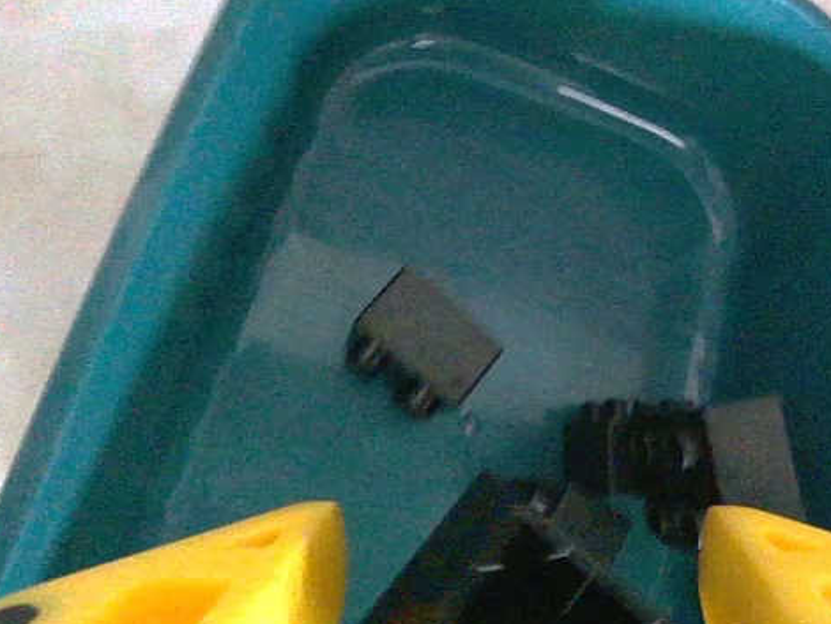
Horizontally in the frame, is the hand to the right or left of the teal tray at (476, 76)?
Right
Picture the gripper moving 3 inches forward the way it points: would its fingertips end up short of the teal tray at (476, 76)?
Yes
